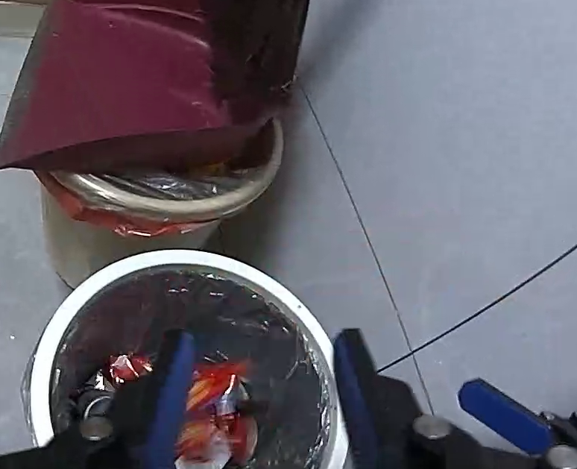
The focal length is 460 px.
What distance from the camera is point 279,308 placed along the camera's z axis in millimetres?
401

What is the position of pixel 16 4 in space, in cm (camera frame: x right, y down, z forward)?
(-52.9, -44.9, 69.7)

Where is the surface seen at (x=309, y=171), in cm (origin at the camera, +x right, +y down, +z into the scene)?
(2.4, -7.2, 52.5)

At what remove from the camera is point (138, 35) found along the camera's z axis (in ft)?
1.46

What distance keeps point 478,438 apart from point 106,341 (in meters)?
0.33

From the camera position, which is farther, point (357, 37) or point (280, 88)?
point (357, 37)

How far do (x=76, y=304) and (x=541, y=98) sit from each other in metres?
0.36

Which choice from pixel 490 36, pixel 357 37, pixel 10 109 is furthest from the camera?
pixel 357 37

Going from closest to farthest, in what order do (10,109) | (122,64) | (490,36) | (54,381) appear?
1. (54,381)
2. (490,36)
3. (10,109)
4. (122,64)

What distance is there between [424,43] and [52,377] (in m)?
0.40

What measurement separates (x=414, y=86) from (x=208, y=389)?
34.6 centimetres

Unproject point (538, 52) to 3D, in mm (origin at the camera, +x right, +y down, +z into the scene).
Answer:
(178, -126, 270)

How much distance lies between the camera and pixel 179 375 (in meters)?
0.10

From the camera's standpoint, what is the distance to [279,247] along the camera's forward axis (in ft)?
1.93

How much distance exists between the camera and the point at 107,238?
436 millimetres

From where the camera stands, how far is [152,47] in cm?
44.2

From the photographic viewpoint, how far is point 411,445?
0.264 feet

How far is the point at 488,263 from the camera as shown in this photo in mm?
317

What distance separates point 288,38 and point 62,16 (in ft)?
0.95

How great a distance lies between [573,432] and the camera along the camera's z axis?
0.589ft

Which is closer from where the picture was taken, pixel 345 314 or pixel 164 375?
pixel 164 375

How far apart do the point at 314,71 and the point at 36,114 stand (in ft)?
1.03

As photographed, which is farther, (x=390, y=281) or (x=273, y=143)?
(x=273, y=143)
